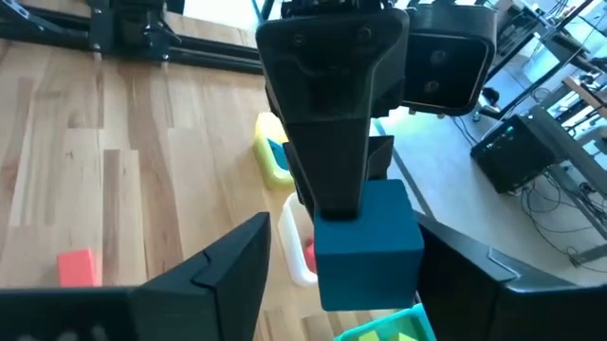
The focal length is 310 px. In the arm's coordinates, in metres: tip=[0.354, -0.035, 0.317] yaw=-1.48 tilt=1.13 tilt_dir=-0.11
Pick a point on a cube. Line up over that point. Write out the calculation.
Cube: pixel (365, 247)
Spot straight below the gripper: (339, 222)
Error right in the image ≈ 0.001 m
Error up in the image ≈ -0.016 m
Image right, in the arm's axes = (cos(yaw), sin(yaw)) = (cos(-1.48), sin(-1.48)) = (0.091, -0.996)
Image up, in the arm's axes = (-sin(yaw), cos(yaw)) = (0.996, 0.091)
Move = error right × image right + error up × image up = 0.001 × (0.091, -0.996) + (-0.016) × (0.996, 0.091) = (-0.016, -0.002) m
Goal = tip + move = (0.354, -0.035) + (-0.016, -0.002) = (0.338, -0.037) m
Distance to move = √((-0.016)² + (-0.002)²) = 0.016 m
Lined up already (within 0.02 m)? 0.016 < 0.02, so yes
